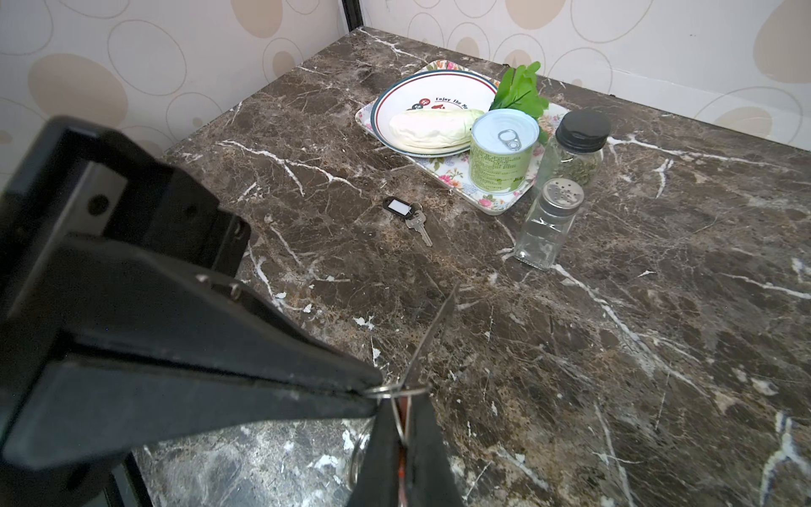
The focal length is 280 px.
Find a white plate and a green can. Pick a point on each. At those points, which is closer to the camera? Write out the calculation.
White plate: pixel (435, 88), depth ≈ 47.8 cm
Green can: pixel (505, 132), depth ≈ 32.8 cm
Comparison: 32.8 < 47.8
Closer: green can
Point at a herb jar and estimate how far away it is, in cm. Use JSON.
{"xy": [572, 154], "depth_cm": 26.4}
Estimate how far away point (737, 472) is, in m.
0.205
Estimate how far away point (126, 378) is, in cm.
6.6
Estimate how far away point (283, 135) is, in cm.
48.9
